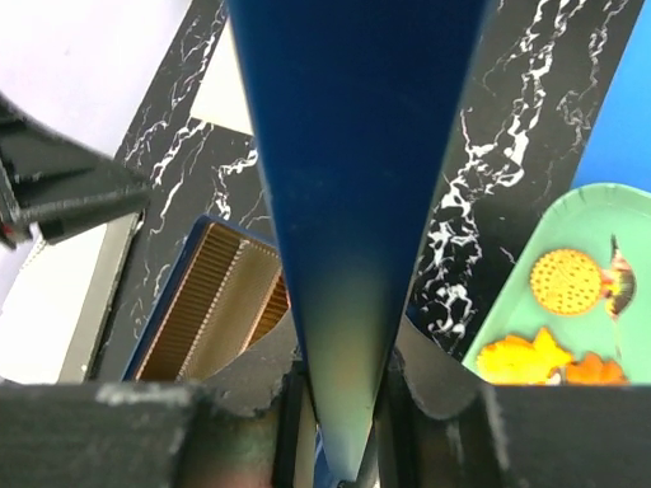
more distant of the spot at column 285, row 339 / the spot at column 64, row 29: The spot at column 64, row 29.
measured depth of the spot at column 490, row 235: 408 millimetres.
closer to viewer the spot at column 212, row 230 vs the spot at column 543, row 108: The spot at column 543, row 108.
the spot at column 173, row 294 vs the spot at column 279, row 371 nearer: The spot at column 279, row 371.
real distance the spot at column 543, row 108 to the spot at column 490, row 235: 119 millimetres.
